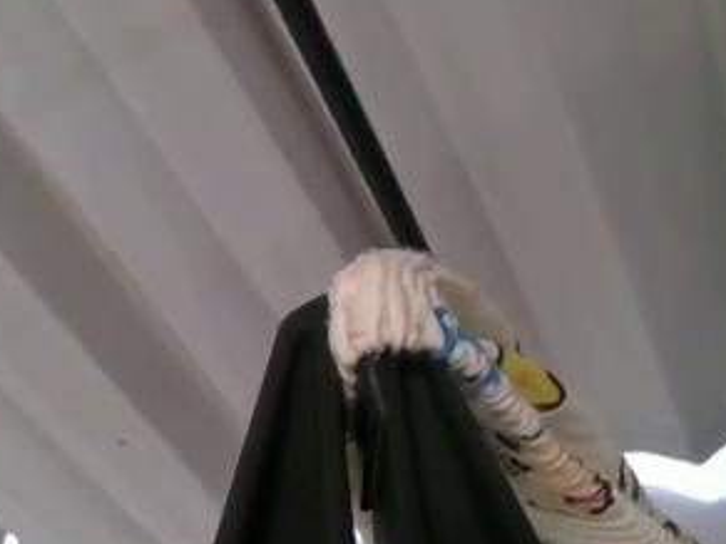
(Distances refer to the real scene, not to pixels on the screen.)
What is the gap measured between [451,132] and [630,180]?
24.5 centimetres

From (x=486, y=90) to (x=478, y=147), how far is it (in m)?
0.07

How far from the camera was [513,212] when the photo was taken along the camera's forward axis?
42.86 inches

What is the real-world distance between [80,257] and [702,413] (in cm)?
98.4

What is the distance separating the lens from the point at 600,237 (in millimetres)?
1114

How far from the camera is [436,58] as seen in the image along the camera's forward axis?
0.97 m

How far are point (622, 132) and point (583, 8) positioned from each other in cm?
16.7

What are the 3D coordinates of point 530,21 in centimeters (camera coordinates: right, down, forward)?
(18.7, -28.0, 96.3)

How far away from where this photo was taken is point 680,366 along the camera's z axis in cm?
125.4

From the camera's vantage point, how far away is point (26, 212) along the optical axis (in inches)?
43.55

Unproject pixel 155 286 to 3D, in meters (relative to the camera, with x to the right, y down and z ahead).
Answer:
(-0.319, 0.024, 1.226)

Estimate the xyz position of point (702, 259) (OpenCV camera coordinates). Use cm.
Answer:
(45.8, -1.3, 115.4)

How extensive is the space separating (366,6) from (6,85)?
0.45 m

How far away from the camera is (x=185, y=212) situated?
115.7 centimetres

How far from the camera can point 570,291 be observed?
3.815 ft

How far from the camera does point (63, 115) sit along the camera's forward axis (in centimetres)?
102.4

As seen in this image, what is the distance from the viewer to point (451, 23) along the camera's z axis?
37.12 inches

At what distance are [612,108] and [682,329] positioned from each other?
15.37 inches
